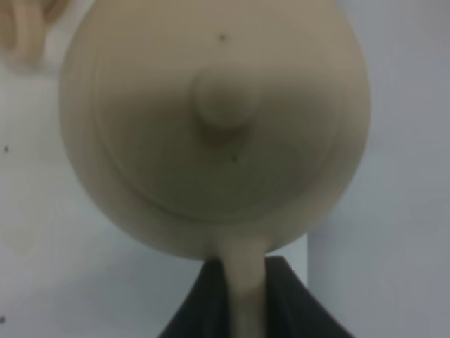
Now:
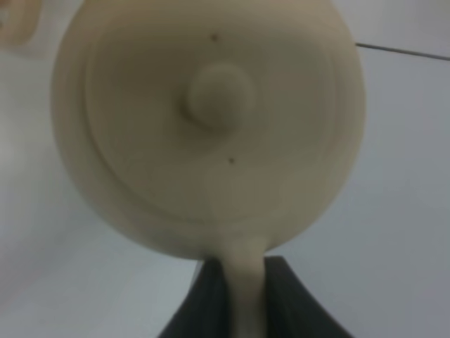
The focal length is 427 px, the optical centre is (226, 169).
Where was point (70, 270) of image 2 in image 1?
[176, 269]
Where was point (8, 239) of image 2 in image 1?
[106, 249]
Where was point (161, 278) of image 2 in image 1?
hidden
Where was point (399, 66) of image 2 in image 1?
out of view
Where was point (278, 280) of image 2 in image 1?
on the gripper
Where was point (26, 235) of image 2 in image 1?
[123, 243]
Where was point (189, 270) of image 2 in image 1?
[302, 250]
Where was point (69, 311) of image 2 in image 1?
hidden
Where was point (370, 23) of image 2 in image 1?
out of view
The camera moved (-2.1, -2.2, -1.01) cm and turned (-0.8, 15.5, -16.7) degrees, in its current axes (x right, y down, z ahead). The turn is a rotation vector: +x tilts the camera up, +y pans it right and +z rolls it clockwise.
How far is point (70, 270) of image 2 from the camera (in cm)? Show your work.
Match in image 1: (176, 269)
Lens distortion: small
With the camera's turn undone = (176, 269) rotated by (0.8, -15.5, 16.7) degrees = (25, 233)
Disparity in x = 25 − 70 = -45 px
Pixels from centre = 25 − 226 = -201 px
Depth = (focal length × move right − pixels from centre × move ahead) ÷ disparity = (427 × (-2.1) − (-201) × (-1.01)) ÷ (-45) = (-896.7 − 203.01) ÷ (-45) = -1099.71 ÷ (-45) = 24.4 cm
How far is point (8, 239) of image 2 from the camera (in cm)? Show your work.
Match in image 1: (106, 249)
Lens distortion: small
With the camera's turn undone = (106, 249) rotated by (0.8, -15.5, 16.7) degrees = (-51, 192)
Disparity in x = -51 − 8 = -59 px
Pixels from centre = -51 − 226 = -277 px
Depth = (focal length × move right − pixels from centre × move ahead) ÷ disparity = (427 × (-2.1) − (-277) × (-1.01)) ÷ (-59) = (-896.7 − 279.77) ÷ (-59) = -1176.47 ÷ (-59) = 19.9 cm
